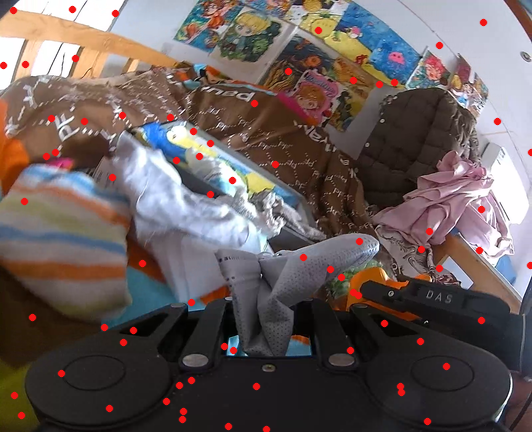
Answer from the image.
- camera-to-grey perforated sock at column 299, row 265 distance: 10 centimetres
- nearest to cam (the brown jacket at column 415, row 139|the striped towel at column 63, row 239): the striped towel
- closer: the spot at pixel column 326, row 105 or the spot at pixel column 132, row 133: the spot at pixel column 132, row 133
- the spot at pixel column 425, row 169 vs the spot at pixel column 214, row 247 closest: the spot at pixel column 214, row 247
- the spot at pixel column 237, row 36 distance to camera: 99 centimetres
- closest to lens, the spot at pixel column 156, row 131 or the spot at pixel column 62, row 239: the spot at pixel column 62, row 239
